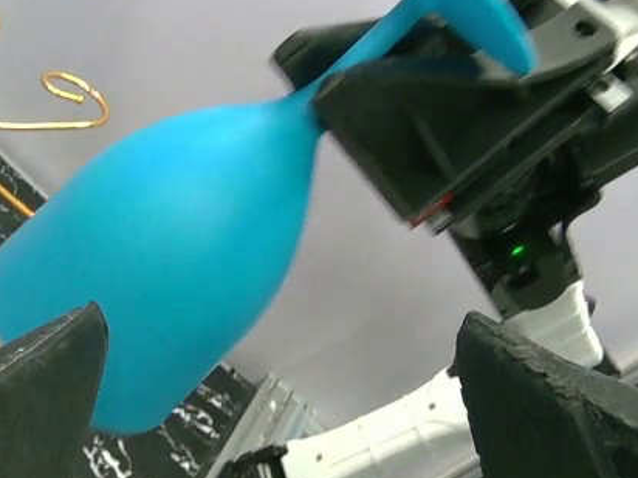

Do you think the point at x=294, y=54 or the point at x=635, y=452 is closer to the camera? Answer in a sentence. In this photo, of the point at x=294, y=54 and the point at x=635, y=452, the one closer to the camera is the point at x=635, y=452.
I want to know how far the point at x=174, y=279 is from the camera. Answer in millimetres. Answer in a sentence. Relative to the camera, the point at x=174, y=279 sits at a depth of 166 mm.
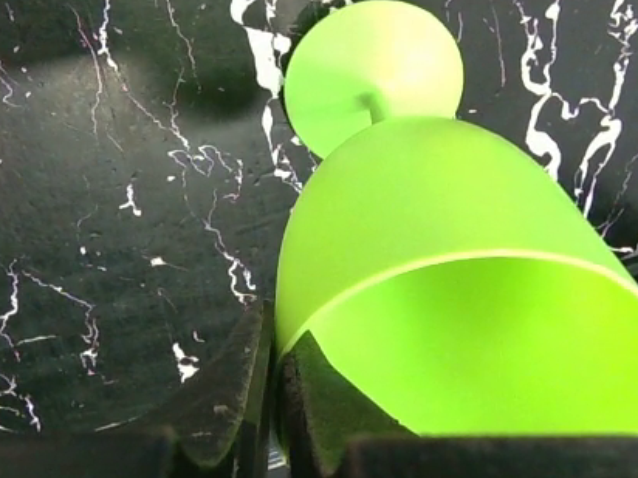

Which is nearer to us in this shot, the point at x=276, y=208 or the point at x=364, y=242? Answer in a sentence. Between the point at x=364, y=242 and the point at x=276, y=208, the nearer to the camera turns out to be the point at x=364, y=242.
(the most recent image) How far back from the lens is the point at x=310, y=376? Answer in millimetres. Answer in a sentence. The z-distance from the camera to the point at x=310, y=376 is 98 mm.
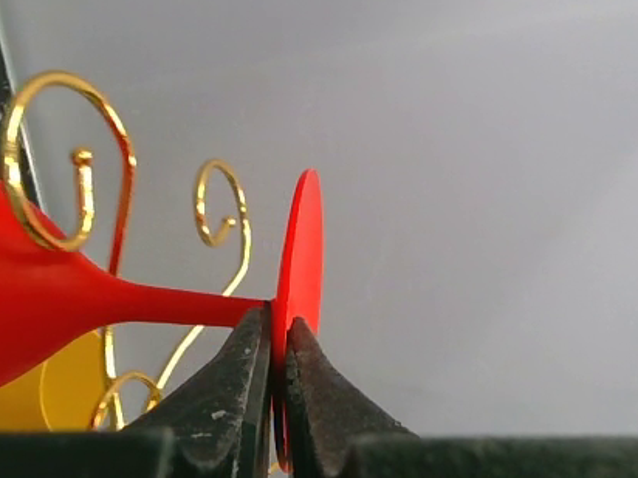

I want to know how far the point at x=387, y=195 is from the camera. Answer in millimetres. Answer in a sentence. The camera is separated from the point at x=387, y=195 by 612 mm.
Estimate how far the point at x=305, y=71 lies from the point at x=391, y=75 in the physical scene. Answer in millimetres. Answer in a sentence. The direct distance between the point at x=391, y=75 and the point at x=305, y=71 works out to 85 mm.
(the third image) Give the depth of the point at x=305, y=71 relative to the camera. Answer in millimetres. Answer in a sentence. In camera coordinates, the point at x=305, y=71 has a depth of 606 mm.
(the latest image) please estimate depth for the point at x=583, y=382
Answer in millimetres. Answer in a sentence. The point at x=583, y=382 is at a depth of 610 mm.
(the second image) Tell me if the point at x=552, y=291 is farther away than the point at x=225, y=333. no
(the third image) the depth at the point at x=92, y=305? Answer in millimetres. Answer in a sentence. The camera is separated from the point at x=92, y=305 by 141 mm.
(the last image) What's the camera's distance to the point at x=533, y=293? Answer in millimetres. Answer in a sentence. The depth of the point at x=533, y=293 is 600 mm.
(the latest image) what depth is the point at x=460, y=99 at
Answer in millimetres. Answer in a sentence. The camera sees the point at x=460, y=99 at a depth of 578 mm.
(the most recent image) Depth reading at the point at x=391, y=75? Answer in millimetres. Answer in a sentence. From the look of it, the point at x=391, y=75 is 588 mm from the camera.
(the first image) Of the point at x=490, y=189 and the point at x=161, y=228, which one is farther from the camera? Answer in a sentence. Comparing the point at x=161, y=228 with the point at x=490, y=189, the object at greater depth is the point at x=490, y=189.
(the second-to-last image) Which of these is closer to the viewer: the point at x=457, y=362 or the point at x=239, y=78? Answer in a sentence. Of the point at x=457, y=362 and the point at x=239, y=78, the camera is closer to the point at x=457, y=362.
